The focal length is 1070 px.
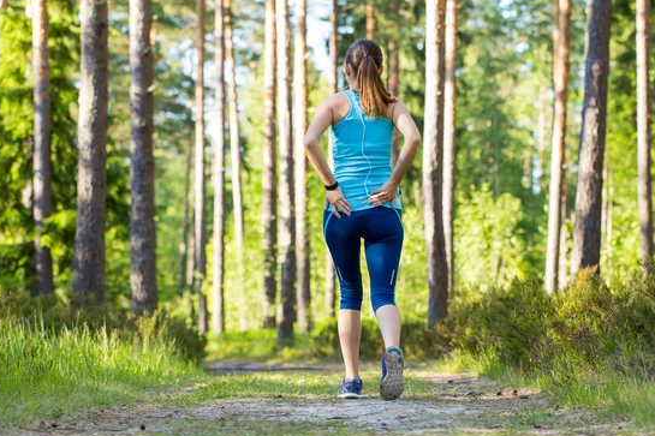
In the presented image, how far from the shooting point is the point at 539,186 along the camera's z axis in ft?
194

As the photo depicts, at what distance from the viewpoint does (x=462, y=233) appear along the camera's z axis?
45778 mm

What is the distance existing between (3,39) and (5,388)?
16.7 meters

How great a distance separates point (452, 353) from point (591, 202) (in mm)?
3204

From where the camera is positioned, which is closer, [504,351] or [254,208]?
[504,351]

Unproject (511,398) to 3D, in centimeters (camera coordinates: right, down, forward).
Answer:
(141, 138, 820)

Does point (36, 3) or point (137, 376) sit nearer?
point (137, 376)

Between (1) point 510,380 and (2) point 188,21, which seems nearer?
(1) point 510,380

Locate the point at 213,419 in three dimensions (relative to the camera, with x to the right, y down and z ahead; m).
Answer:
(-0.71, 1.26, 6.67)

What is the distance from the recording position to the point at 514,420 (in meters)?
6.39

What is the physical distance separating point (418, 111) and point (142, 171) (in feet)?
65.9

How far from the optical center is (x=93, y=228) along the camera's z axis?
53.1 ft

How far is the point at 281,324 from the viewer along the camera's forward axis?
2582 cm

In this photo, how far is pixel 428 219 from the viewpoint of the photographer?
1849 centimetres

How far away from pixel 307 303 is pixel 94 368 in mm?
20339

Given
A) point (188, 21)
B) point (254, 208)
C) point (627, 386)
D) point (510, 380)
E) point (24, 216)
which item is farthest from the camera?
point (254, 208)

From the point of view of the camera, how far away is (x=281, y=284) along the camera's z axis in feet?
85.6

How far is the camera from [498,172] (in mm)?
54553

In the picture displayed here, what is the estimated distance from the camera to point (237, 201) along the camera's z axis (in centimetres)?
4030

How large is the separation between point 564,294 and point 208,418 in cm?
441

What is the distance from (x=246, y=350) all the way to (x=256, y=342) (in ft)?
1.70

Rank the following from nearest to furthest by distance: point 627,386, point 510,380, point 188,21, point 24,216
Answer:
point 627,386
point 510,380
point 24,216
point 188,21

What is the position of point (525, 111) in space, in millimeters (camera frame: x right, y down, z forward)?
(10964, -5914, 59133)
